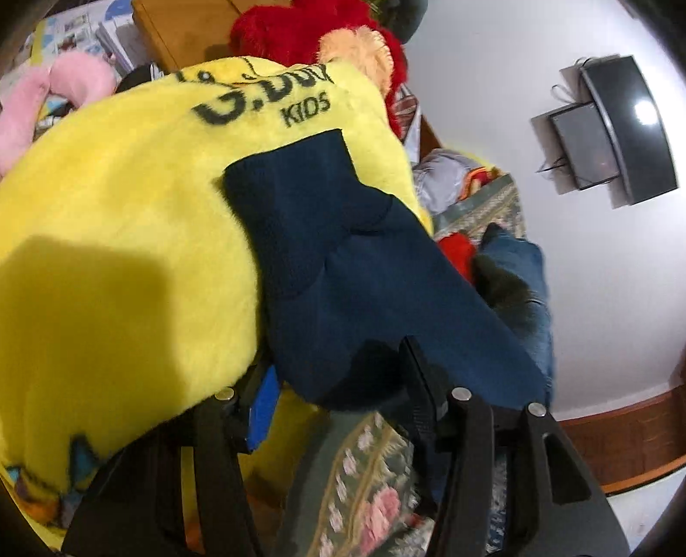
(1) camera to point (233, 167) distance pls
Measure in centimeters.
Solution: Approx. 8.0 cm.
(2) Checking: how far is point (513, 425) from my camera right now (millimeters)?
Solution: Approx. 62 mm.
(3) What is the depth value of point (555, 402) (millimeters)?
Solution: Approx. 1488 mm.
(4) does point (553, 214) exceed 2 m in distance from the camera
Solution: No.
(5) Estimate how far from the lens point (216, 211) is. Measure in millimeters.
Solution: Approx. 78 mm.
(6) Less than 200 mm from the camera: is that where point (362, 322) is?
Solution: Yes.
